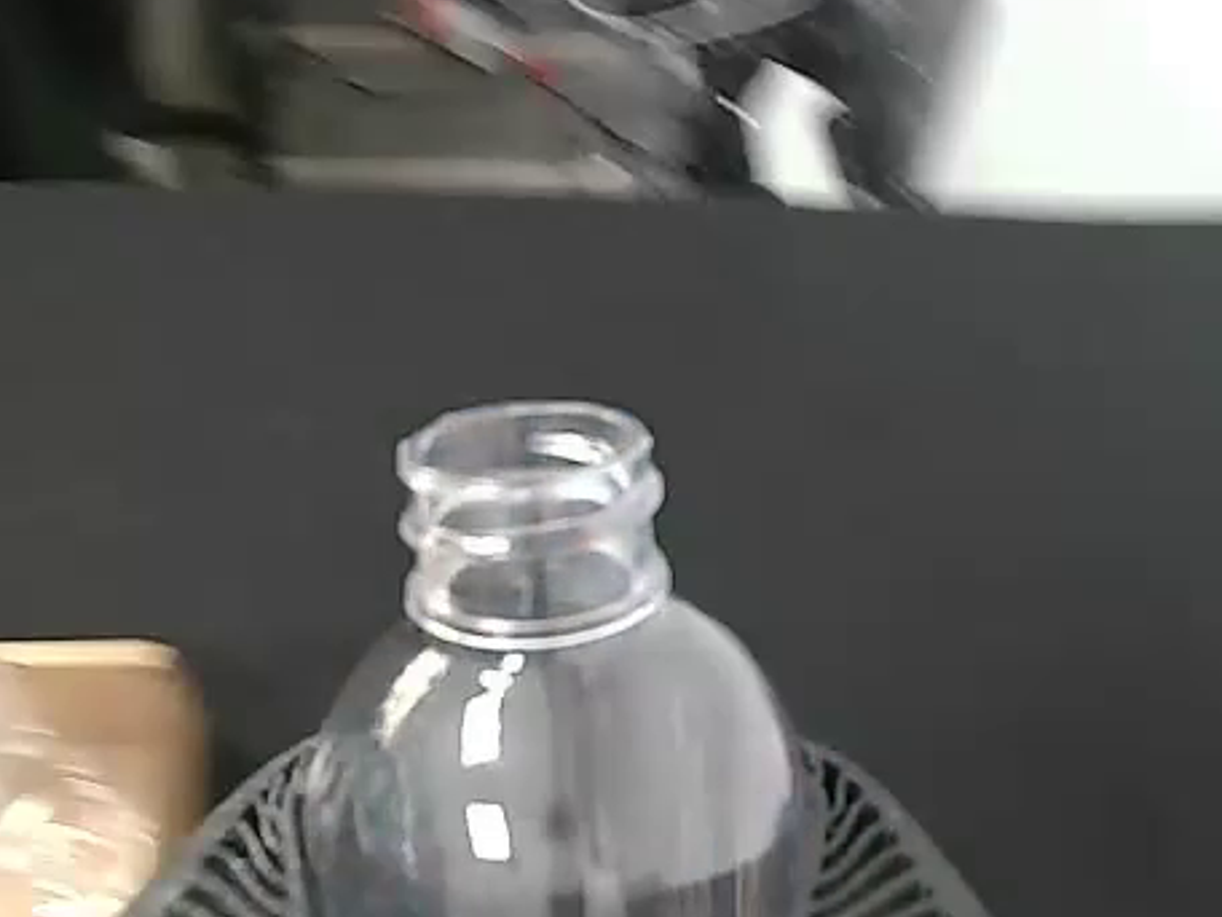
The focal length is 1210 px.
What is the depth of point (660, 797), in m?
0.11
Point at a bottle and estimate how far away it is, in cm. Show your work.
Location: (564, 819)
Edge pixels: (306, 812), (813, 812)
Size in pixels = 813 - 306 = 507 px
True size ≈ 4.7 cm
Distance = focal length · true size / size in pixels = 1210 · 4.7 / 507 = 11.2 cm
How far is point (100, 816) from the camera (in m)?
0.34
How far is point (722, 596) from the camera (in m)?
0.39
